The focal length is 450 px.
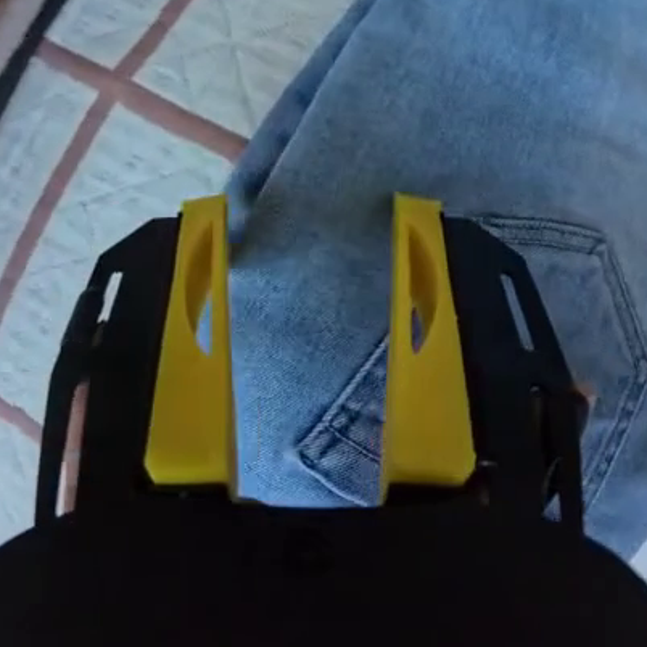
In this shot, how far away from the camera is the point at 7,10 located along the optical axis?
15.5 centimetres

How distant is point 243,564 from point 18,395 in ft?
0.81

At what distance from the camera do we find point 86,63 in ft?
0.66

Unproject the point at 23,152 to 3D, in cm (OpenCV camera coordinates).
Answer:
(-17.3, -9.0, 20.9)

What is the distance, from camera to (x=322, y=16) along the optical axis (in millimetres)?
198

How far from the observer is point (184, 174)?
0.695ft

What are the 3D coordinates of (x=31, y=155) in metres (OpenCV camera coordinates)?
(-0.167, -0.087, 0.209)

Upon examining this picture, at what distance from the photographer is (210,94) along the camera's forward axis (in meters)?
0.20

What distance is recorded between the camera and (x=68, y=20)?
0.20 m

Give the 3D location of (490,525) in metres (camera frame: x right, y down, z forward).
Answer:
(0.023, 0.029, 0.059)

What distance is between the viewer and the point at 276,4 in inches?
7.76

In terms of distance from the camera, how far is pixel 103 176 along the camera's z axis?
0.21 metres

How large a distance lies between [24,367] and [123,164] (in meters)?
0.13

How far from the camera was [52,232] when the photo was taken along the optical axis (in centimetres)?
21.7

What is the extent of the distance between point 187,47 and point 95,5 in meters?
0.07
